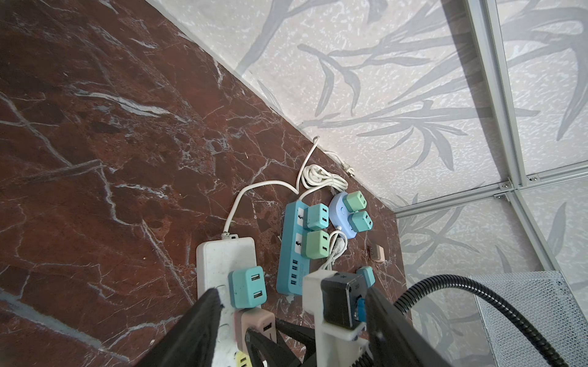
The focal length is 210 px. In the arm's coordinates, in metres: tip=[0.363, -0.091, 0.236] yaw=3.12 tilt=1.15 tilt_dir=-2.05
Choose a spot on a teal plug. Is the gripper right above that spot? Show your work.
Teal plug: pixel (246, 287)
Going straight down, the gripper lands at: (151, 303)
Gap right in the image ≈ 0.076 m
Gap up in the image ≈ 0.014 m
Image right, in the arm's axes = (cos(yaw), sin(yaw)) = (cos(3.12), sin(3.12)) = (-1.000, 0.022)
Image up, in the arm's axes = (-sin(yaw), cos(yaw)) = (-0.022, -1.000)
Move = gap right × image right + gap up × image up = 0.076 × (-1.000, 0.022) + 0.014 × (-0.022, -1.000) = (-0.076, -0.012) m
Goal = tip + move = (0.363, -0.091) + (-0.076, -0.012) = (0.287, -0.103) m
Length of the move = √((-0.076)² + (-0.012)²) = 0.077 m
Lined up (within 0.02 m)? 0.077 ≥ 0.02, so no
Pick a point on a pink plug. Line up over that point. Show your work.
Pink plug: pixel (257, 320)
Going straight down, the gripper lands at: (151, 303)
Gap right in the image ≈ 0.088 m
Gap up in the image ≈ -0.017 m
Image right, in the arm's axes = (cos(yaw), sin(yaw)) = (cos(3.12), sin(3.12)) = (-1.000, 0.022)
Image up, in the arm's axes = (-sin(yaw), cos(yaw)) = (-0.022, -1.000)
Move = gap right × image right + gap up × image up = 0.088 × (-1.000, 0.022) + (-0.017) × (-0.022, -1.000) = (-0.088, 0.019) m
Goal = tip + move = (0.363, -0.091) + (-0.088, 0.019) = (0.275, -0.072) m
Length of the move = √((-0.088)² + 0.019²) = 0.090 m
Already lined up (within 0.02 m)? 0.090 ≥ 0.02, so no
